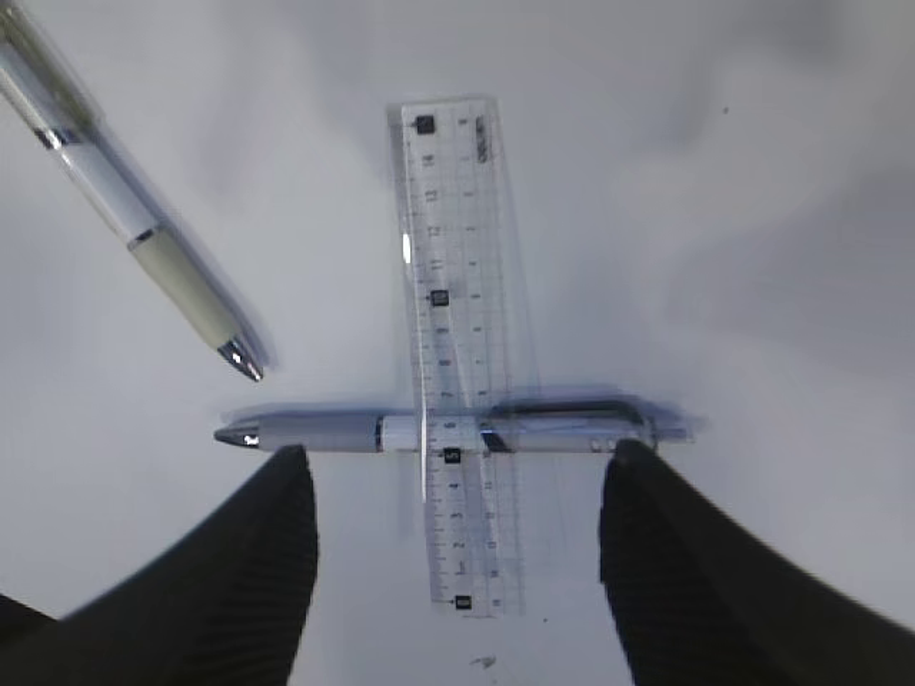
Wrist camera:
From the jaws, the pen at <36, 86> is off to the left as seen in the photo.
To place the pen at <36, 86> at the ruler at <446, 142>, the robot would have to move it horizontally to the right in the image.
